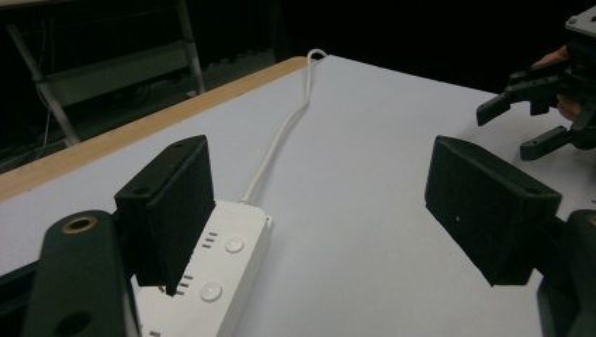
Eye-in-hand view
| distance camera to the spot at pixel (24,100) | 1.53 metres. |
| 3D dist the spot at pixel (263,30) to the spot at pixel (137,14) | 1.13 metres. |
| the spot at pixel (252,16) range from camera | 2.63 metres. |
